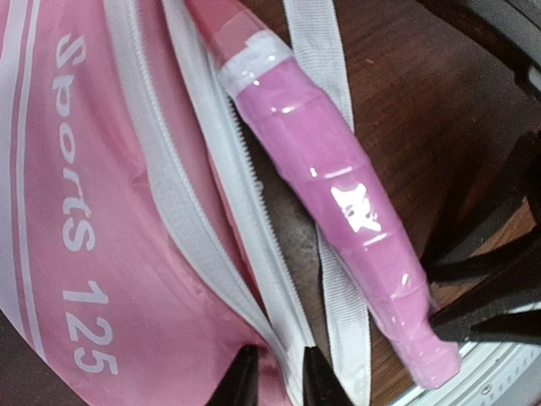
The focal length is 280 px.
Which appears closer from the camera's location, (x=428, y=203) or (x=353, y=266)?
(x=353, y=266)

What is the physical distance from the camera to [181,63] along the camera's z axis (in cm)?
7.9

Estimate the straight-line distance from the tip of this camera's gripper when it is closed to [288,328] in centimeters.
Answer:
1.4

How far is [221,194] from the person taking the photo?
9.1 cm

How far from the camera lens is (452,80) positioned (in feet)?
0.34

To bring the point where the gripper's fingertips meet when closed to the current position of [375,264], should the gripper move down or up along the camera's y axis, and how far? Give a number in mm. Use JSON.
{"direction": "up", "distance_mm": 36}

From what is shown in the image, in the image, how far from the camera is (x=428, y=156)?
0.11 metres

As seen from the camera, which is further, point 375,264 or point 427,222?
point 427,222

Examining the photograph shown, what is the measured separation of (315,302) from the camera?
11.4 cm

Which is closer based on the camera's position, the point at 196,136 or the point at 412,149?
the point at 196,136

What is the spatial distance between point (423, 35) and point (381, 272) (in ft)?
0.34

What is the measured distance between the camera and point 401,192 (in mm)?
110

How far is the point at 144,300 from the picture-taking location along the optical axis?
98mm

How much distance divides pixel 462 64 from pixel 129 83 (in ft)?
0.46

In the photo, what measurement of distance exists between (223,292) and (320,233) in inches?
1.67

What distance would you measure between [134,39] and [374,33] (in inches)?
3.52

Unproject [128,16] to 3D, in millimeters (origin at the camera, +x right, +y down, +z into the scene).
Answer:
(-49, -64, 70)

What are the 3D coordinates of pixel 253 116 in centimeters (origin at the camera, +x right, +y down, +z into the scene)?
(-0.7, -2.7, 7.8)

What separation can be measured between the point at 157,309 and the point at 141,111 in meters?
0.07

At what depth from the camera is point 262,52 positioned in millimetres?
69

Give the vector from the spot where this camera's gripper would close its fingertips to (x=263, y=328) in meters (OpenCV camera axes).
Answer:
(-0.007, -0.007, 0.012)

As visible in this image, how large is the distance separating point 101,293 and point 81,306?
1.3 centimetres

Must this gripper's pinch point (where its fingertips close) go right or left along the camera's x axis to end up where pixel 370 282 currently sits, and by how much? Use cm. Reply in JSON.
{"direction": "right", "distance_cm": 3.0}

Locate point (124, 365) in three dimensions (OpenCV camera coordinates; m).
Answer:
(-0.068, 0.069, 0.102)

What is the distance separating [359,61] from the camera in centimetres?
9.6
